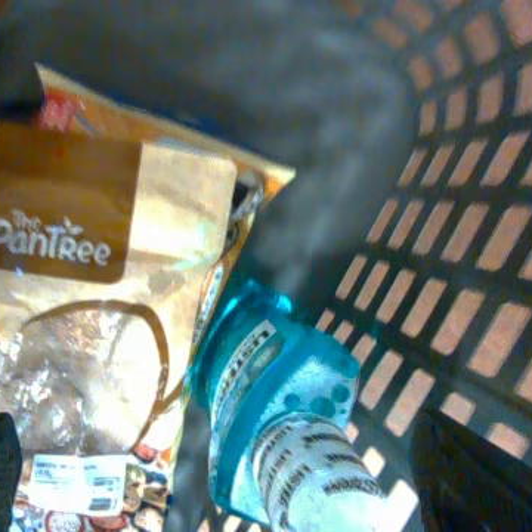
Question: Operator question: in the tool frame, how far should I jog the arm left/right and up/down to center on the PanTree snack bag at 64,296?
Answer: left: 7.0 cm; down: 3.7 cm

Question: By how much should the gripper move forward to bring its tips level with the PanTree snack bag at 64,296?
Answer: approx. 12.1 cm

